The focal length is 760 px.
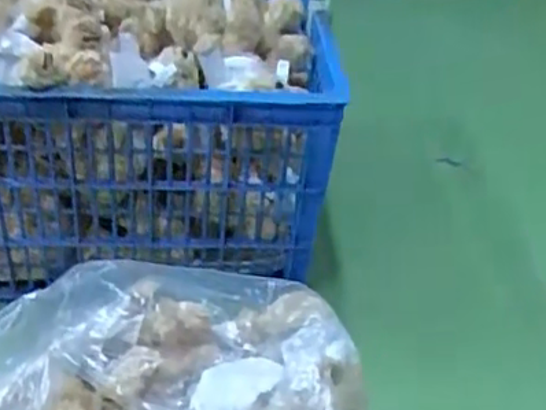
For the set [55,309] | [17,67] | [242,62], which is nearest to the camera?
[55,309]

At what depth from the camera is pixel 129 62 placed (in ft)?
3.969

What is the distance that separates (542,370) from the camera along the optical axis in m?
1.805

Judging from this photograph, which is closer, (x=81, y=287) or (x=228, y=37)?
(x=81, y=287)

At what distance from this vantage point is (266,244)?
1.296 meters

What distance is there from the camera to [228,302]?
99.4cm

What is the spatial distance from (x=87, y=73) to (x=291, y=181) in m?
0.355

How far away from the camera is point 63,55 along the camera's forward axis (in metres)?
1.102

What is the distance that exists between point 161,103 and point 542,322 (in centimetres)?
116.6

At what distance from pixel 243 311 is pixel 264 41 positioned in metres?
0.482

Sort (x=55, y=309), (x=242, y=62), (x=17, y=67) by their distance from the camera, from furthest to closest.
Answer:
(x=242, y=62)
(x=17, y=67)
(x=55, y=309)

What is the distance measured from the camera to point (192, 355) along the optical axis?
0.965 metres

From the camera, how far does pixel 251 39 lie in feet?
4.111

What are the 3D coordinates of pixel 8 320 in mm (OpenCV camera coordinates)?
(-311, 136, 877)

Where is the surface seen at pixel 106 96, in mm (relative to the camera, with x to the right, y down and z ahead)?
(-231, -150, 1055)

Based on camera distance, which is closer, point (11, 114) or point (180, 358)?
point (180, 358)

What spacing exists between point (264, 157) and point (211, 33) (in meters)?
0.250

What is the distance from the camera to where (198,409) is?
890mm

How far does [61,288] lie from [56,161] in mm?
299

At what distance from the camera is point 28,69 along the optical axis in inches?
40.50

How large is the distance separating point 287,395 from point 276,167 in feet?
1.458

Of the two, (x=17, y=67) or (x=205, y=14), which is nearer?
(x=17, y=67)

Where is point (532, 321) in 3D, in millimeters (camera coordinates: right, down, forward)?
(624, 282, 1853)
